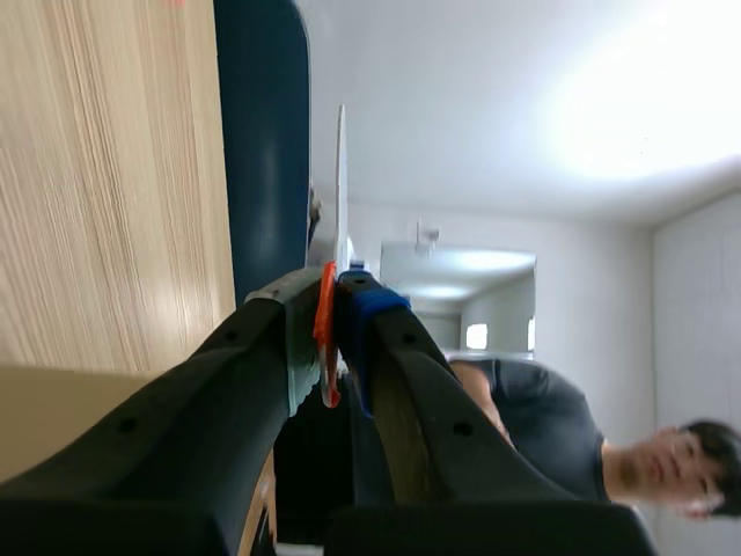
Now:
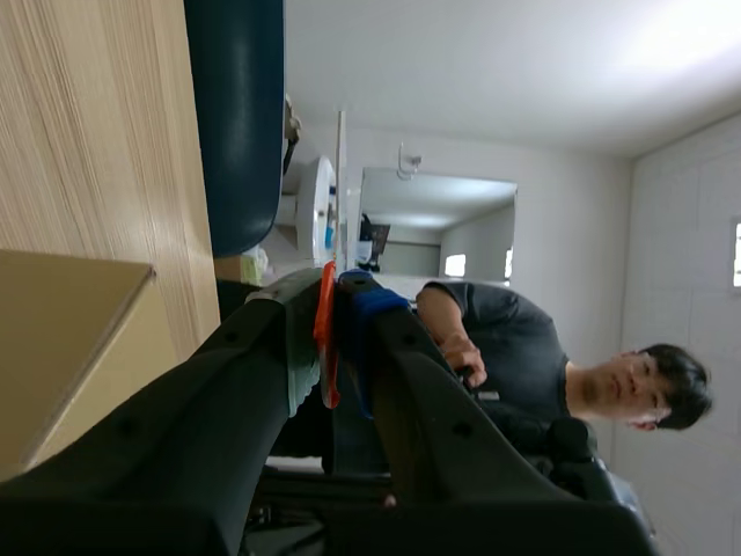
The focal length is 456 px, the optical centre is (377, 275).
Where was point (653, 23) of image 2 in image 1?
[657, 104]
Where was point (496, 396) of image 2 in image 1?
hidden
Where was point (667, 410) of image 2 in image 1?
[719, 496]
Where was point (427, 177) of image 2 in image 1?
[445, 250]
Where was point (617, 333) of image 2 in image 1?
[651, 406]
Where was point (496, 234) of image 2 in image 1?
[516, 305]
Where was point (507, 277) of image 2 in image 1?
[531, 349]
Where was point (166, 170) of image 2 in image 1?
[199, 265]
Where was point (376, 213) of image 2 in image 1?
[396, 286]
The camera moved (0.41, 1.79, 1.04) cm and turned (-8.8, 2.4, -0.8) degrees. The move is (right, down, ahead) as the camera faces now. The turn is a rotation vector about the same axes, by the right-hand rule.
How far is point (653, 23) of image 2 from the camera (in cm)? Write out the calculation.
In image 1: (657, 104)
Lens distortion: small
Without the rotation = (657, 104) rotated by (8.8, -2.4, 0.8) degrees = (653, 28)
Shift in y = 28 - 23 = 5 px, too small to triangulate
Estimated depth ≈ 149.8 cm
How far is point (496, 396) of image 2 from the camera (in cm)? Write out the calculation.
In image 1: hidden, so can't triangulate
Estimated depth ≈ 108.3 cm
